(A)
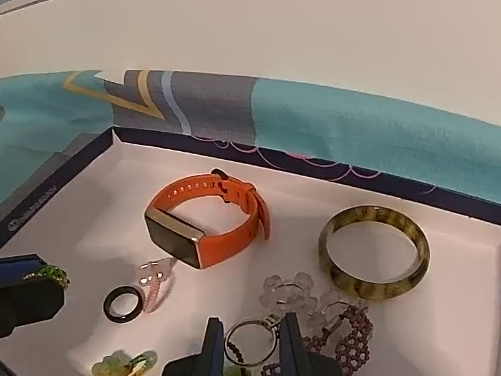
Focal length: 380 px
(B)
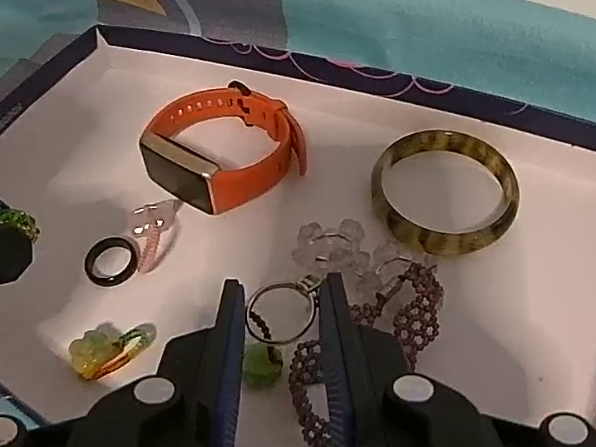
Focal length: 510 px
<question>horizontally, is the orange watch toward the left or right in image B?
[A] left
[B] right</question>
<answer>A</answer>
